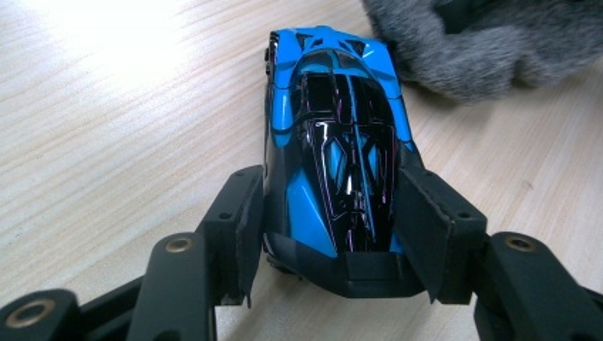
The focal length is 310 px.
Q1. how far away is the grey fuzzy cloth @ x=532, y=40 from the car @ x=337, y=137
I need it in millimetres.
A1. ~142 mm

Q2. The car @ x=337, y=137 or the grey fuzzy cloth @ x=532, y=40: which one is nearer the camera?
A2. The car

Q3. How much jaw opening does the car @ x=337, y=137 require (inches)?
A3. ~2.1 in

